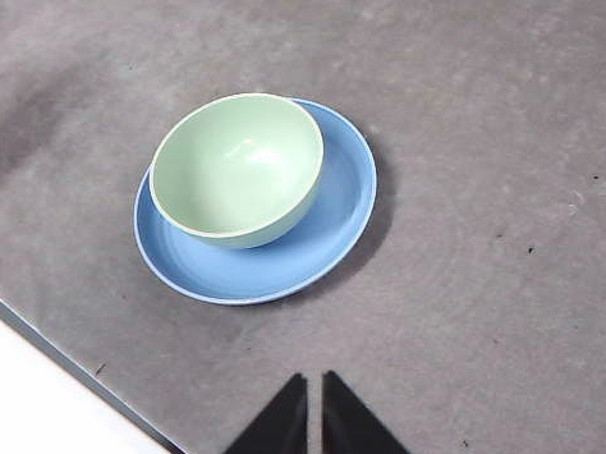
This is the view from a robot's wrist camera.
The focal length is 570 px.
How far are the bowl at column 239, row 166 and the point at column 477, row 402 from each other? About 10.5 inches.
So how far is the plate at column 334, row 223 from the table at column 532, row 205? roughly 5.9 inches
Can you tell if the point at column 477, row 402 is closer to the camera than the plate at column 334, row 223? Yes.
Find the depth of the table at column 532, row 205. Approximately 17.0 inches.
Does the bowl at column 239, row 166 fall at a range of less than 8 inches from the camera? No.
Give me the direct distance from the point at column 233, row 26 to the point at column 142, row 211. Straight line: 9.6 inches.
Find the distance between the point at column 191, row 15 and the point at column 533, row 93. Close to 14.3 inches.
